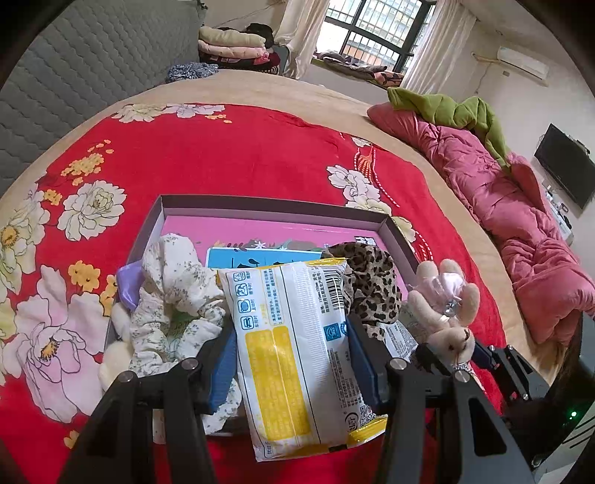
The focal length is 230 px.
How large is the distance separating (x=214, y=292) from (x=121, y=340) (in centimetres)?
8.2

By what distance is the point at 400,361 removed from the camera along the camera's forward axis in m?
0.076

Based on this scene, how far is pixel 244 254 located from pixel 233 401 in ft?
0.529

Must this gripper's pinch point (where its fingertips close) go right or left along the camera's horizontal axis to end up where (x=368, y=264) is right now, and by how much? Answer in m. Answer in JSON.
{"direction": "right", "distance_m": 0.051}

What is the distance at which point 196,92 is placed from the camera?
584 mm

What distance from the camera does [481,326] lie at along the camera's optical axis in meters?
0.258

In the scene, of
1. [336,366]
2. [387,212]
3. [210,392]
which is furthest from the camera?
[387,212]

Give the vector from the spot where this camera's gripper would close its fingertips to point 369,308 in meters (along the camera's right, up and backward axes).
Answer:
(0.049, 0.003, -0.012)

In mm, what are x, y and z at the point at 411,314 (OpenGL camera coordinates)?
(105, -48, -182)

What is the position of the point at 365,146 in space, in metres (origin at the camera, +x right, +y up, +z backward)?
(0.182, 0.295, -0.520)

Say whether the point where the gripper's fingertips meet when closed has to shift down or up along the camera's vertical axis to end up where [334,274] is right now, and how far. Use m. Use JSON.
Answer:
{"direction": "up", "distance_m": 0.027}

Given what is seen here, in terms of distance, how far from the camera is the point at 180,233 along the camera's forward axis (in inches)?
8.87

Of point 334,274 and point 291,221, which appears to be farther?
point 291,221

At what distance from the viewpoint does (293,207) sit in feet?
0.888

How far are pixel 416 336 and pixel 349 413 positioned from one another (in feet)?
0.365

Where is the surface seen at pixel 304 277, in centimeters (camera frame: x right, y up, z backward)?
(0.5, -0.9, -11.9)

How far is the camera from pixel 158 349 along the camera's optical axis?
0.323 feet

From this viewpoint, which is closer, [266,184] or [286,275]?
[286,275]

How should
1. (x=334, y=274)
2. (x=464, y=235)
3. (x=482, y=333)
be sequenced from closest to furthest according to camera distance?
(x=334, y=274), (x=482, y=333), (x=464, y=235)

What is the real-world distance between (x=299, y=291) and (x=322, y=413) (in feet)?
0.210

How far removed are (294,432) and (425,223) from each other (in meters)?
0.411

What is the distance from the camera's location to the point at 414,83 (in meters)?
1.865

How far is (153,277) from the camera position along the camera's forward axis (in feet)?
0.341

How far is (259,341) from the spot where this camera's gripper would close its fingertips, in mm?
32

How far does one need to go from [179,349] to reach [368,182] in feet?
1.362

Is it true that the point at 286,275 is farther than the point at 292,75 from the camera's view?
No

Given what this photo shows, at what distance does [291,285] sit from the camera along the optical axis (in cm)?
11.6
